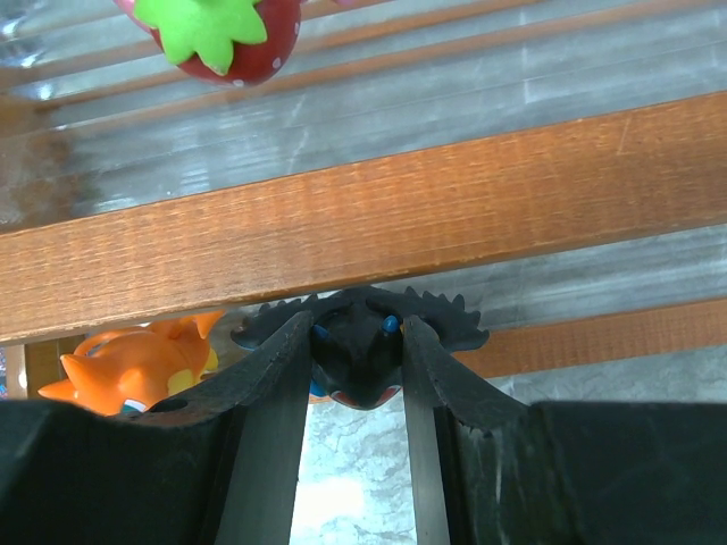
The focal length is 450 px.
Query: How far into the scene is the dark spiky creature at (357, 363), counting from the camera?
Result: 5.9 in
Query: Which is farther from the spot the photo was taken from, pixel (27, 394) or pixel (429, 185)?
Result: pixel (27, 394)
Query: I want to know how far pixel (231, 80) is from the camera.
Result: 2.5 in
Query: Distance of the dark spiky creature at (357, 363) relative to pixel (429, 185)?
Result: 3.6 in
